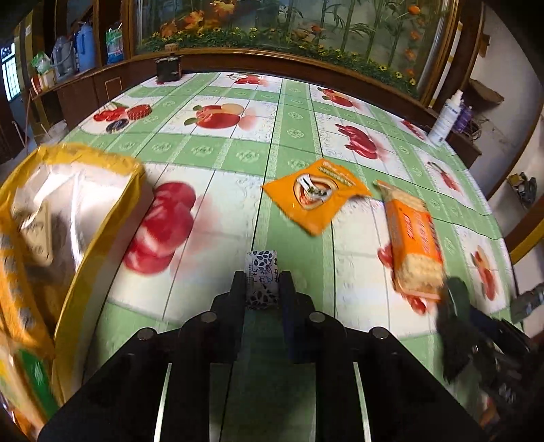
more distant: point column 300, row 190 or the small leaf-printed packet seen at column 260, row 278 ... point column 300, row 190
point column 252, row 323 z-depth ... 11.5 centimeters
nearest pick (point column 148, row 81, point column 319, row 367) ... point column 319, row 367
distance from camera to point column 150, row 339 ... 5.7 centimeters
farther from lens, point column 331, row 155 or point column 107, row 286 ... point column 331, row 155
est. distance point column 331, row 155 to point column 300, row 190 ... 9.5 centimeters
